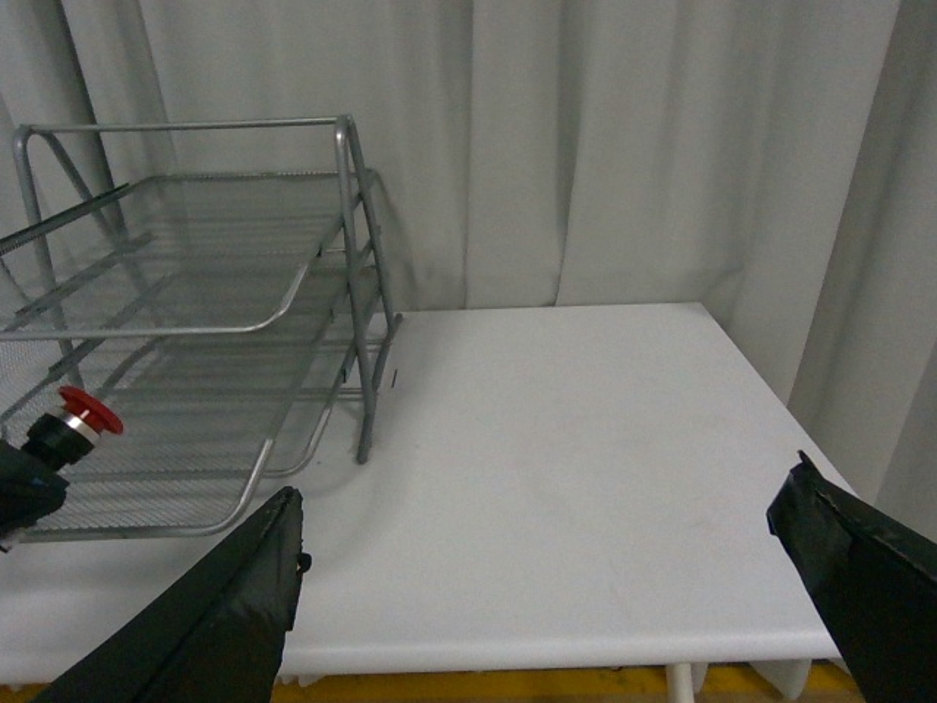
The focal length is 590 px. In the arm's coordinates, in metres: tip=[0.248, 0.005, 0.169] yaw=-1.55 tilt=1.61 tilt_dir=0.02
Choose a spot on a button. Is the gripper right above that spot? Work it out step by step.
Button: pixel (85, 413)
Where the gripper would land: below the image
Gap right in the image: about -0.209 m
Gap up in the image: about 0.170 m
Image right, in the arm's axes = (cos(yaw), sin(yaw)) = (cos(-1.55), sin(-1.55)) = (0.021, -1.000)
Image up, in the arm's axes = (-sin(yaw), cos(yaw)) = (1.000, 0.021)
Move = gap right * image right + gap up * image up = -0.209 * (0.021, -1.000) + 0.170 * (1.000, 0.021) = (0.166, 0.213) m
Goal = tip + move = (0.248, 0.005) + (0.166, 0.213) = (0.414, 0.218) m
Length of the move = sqrt(0.166^2 + 0.213^2) = 0.270 m
Lined up (within 0.02 m)? 0.270 >= 0.02, so no
